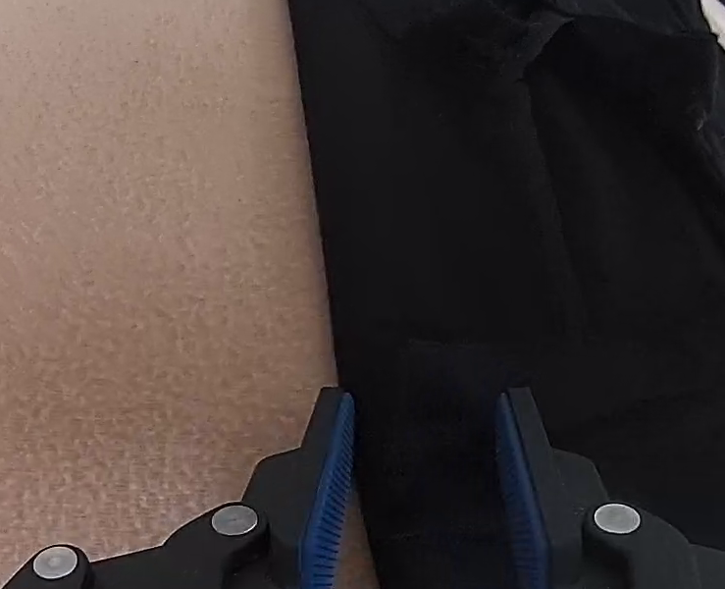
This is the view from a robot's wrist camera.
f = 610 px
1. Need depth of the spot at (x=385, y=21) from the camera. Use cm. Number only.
21.4
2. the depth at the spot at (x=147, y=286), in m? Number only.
0.148
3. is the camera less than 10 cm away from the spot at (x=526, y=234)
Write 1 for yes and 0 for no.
0
